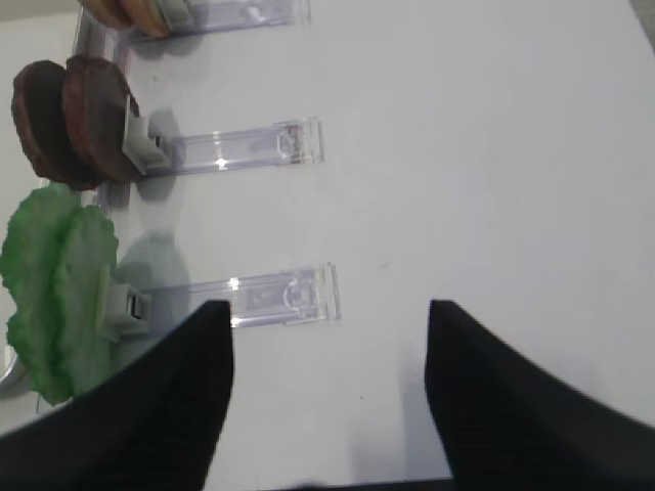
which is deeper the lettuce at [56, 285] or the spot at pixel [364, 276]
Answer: The spot at pixel [364, 276]
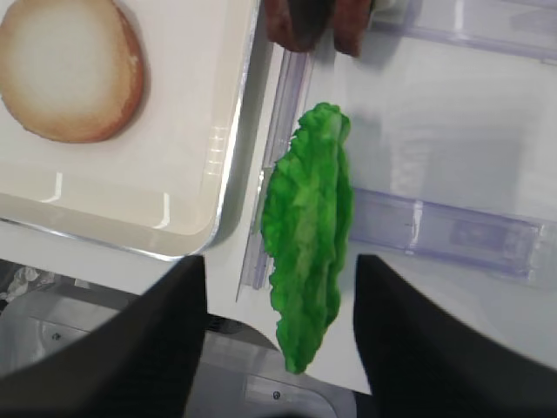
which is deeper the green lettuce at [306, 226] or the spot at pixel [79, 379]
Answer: The green lettuce at [306, 226]
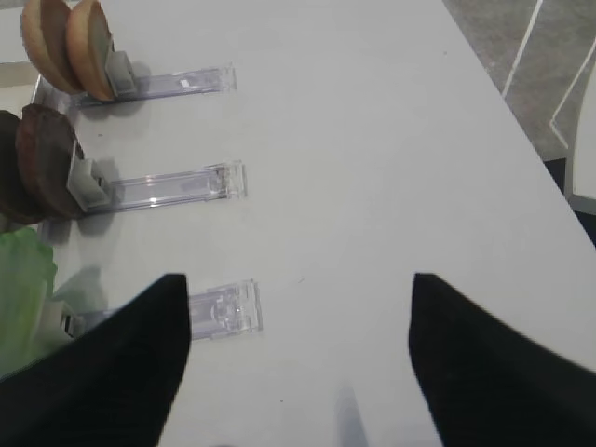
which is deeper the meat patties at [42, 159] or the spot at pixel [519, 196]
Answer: The spot at pixel [519, 196]
